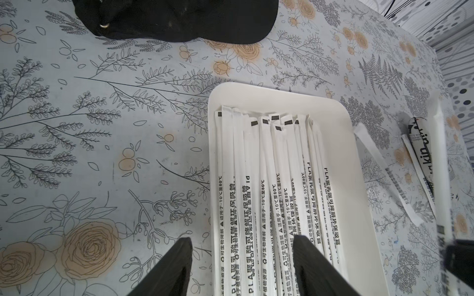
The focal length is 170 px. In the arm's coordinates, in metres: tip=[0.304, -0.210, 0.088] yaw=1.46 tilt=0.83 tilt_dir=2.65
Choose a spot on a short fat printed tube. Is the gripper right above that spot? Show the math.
Short fat printed tube: pixel (423, 158)
Spot straight below the gripper: (211, 226)
Error right in the picture ~ 0.385 m
Error up in the picture ~ 0.089 m
Picture right, in the arm's axes = (cos(yaw), sin(yaw)) = (cos(1.46), sin(1.46)) = (0.111, 0.994)
Picture up, in the arm's axes = (-sin(yaw), cos(yaw)) = (-0.994, 0.111)
Move = error right * picture right + error up * picture up = 0.385 * (0.111, 0.994) + 0.089 * (-0.994, 0.111) = (-0.046, 0.393) m
Target = tip + move = (0.304, -0.210) + (-0.046, 0.393) = (0.258, 0.183) m
Distance to move = sqrt((-0.046)**2 + 0.393**2) = 0.396 m
Lined up (within 0.02 m)? 0.396 >= 0.02, so no
